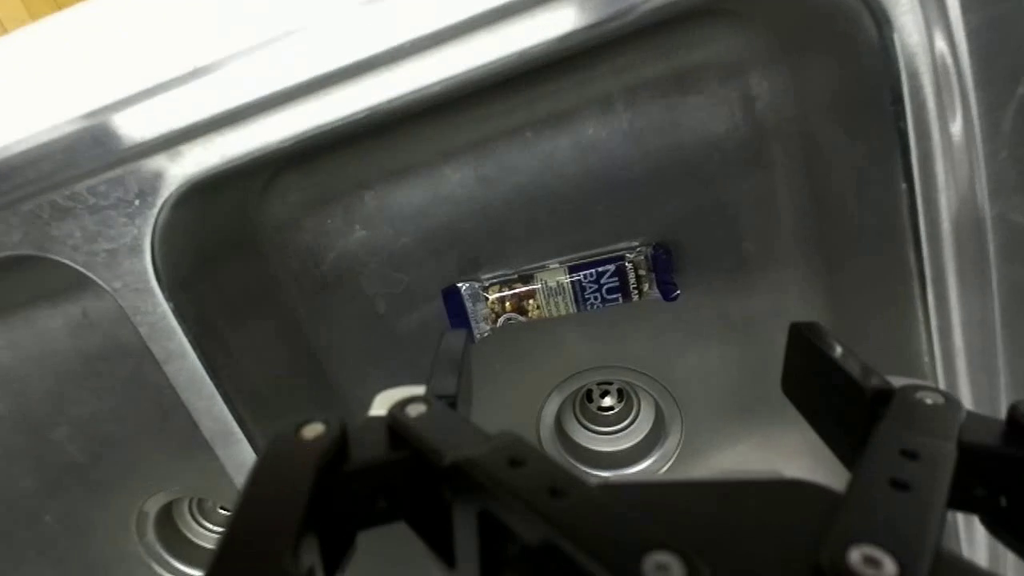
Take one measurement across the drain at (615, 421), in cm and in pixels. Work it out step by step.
Actual span: about 11.2 cm
Edges: (539, 421), (682, 421)
Span in the image = 682 - 539 = 143 px
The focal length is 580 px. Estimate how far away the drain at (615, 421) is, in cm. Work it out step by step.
Depth = focal length * actual span / span in the image = 580 * 11.2 / 143 = 45.4 cm
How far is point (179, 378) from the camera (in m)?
0.32
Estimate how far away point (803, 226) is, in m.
0.39
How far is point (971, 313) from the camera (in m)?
0.28
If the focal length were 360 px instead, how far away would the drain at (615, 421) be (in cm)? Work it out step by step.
Depth = focal length * actual span / span in the image = 360 * 11.2 / 143 = 28.2 cm
